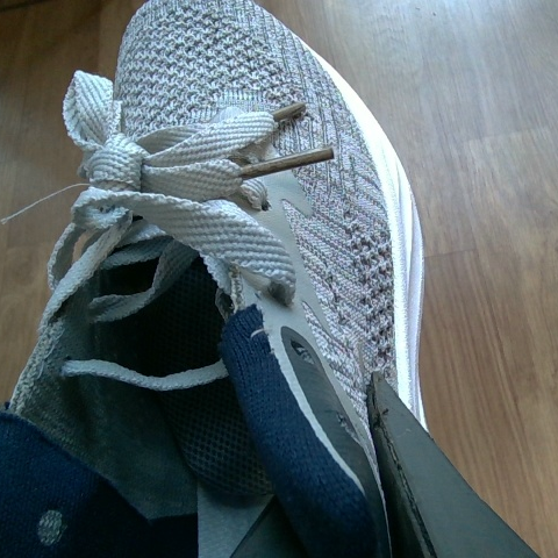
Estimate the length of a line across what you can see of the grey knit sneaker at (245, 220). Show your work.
Real size ~ 15.3 cm
Edges: (194, 510), (280, 23)
Apparent size = sqrt((280 - 194)**2 + (510 - 23)**2) = 495 px
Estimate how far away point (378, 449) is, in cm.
7.3
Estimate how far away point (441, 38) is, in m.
0.622
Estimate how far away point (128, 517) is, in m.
0.112
